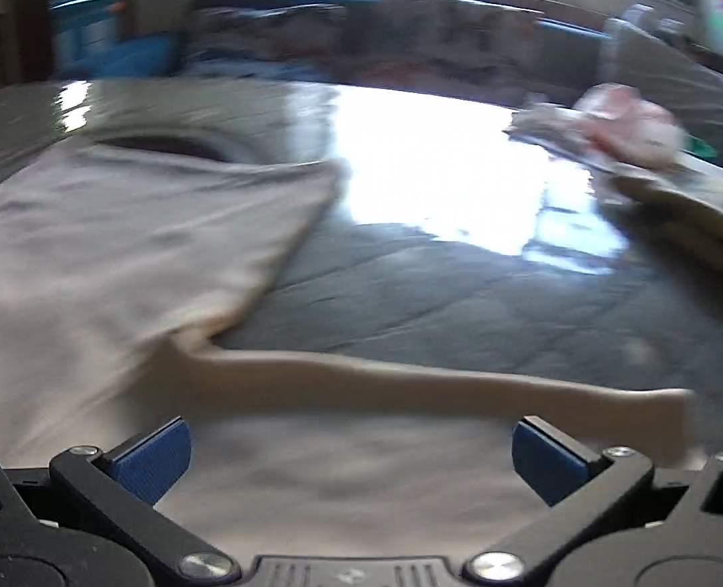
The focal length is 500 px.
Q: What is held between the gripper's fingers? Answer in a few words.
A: Nothing, the jaws are open.
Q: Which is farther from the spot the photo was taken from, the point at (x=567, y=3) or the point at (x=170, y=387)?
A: The point at (x=567, y=3)
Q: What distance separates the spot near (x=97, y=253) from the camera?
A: 26.8 cm
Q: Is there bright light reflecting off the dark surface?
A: Yes, a bright reflection shows on it.
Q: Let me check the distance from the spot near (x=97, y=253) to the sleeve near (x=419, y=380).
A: 20.5 cm
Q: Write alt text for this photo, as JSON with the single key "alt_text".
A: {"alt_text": "An open gripper with blue finger pads above a pale piece of fabric spread on a shiny dark surface."}
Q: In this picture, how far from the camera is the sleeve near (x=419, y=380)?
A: 18.9 cm
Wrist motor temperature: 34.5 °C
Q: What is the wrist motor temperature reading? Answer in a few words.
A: 34.5 °C
